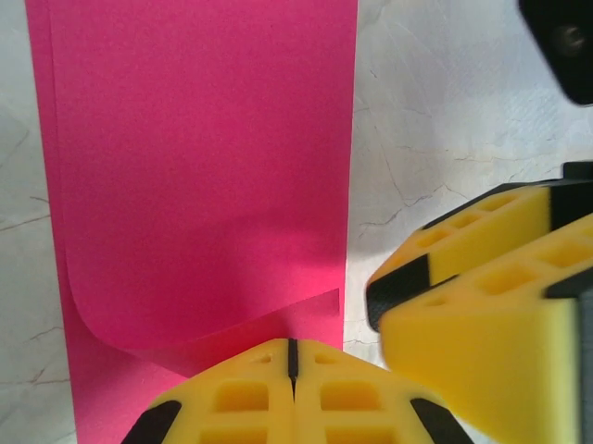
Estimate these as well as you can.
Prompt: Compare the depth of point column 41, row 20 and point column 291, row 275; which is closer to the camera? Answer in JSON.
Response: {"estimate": "point column 41, row 20"}

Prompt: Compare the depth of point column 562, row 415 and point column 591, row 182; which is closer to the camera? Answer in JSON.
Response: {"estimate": "point column 562, row 415"}

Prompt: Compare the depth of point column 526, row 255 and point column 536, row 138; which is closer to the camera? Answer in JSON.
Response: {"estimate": "point column 526, row 255"}

